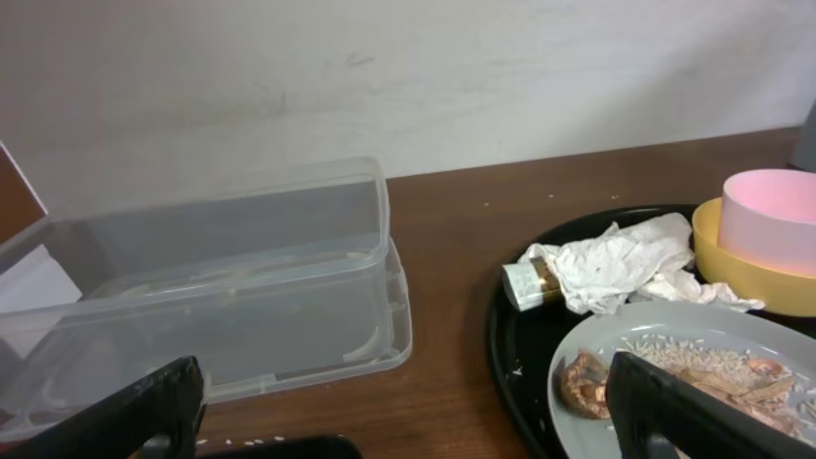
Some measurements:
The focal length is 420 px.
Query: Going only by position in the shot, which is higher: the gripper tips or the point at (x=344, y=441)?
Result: the gripper tips
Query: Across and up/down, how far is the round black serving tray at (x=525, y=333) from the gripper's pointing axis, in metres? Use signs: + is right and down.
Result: (0.092, 0.142)
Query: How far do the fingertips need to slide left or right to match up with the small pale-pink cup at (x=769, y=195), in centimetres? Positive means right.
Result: 27.3
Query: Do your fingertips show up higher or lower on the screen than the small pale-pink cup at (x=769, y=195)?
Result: lower
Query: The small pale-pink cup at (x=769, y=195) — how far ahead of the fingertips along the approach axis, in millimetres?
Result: 220
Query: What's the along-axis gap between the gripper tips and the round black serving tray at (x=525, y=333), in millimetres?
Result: 185
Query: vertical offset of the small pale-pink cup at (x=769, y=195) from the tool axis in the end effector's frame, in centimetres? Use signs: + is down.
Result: 4.0
